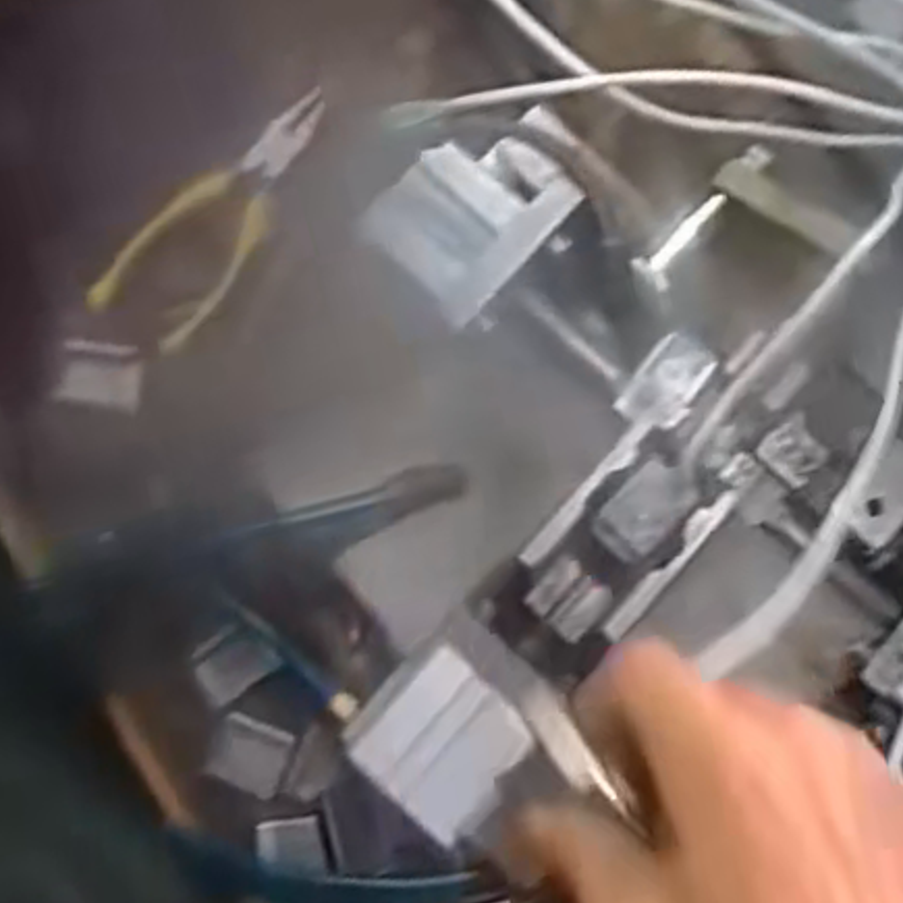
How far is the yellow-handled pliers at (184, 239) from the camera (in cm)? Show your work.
Edges: (79, 351), (326, 104)
True size across the line of sight: about 15.1 cm
Apparent size = sqrt((326 - 79)^2 + (351 - 104)^2) = 349 px
Focal length: about 1360 px
Distance = focal length * true size / apparent size = 1360 * 15.1 / 349 = 58.8 cm
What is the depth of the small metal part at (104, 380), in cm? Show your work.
Edges: (58, 370), (143, 383)
True size across the line of sight: about 3.5 cm
Apparent size = sqrt((143 - 58)^2 + (383 - 370)^2) = 86 px
Distance = focal length * true size / apparent size = 1360 * 3.5 / 86 = 55.3 cm
